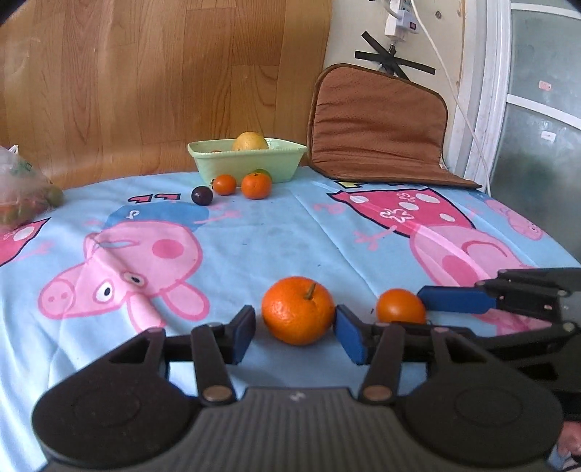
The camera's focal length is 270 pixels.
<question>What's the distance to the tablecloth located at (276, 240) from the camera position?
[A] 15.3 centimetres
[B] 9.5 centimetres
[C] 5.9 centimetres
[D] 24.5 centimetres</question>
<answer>D</answer>
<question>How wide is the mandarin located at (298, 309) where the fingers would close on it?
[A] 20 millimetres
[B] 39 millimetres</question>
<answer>B</answer>
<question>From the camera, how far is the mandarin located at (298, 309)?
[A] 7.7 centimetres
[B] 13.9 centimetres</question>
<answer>B</answer>
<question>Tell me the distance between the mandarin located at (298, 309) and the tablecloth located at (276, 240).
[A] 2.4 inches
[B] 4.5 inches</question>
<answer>B</answer>
